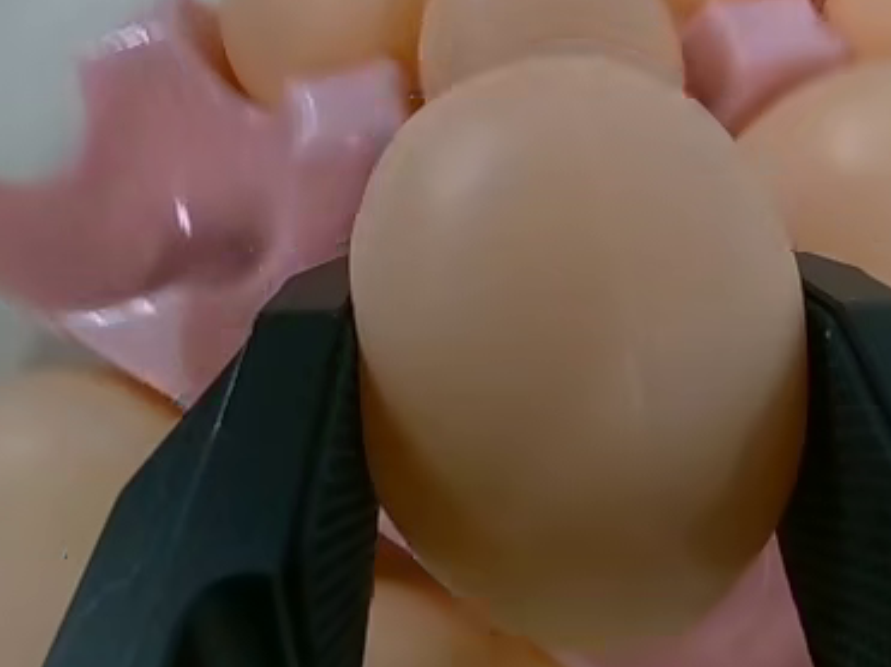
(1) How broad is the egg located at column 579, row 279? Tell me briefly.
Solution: Something like 3.5 centimetres.
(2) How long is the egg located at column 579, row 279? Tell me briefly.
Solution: Approximately 4.9 centimetres.
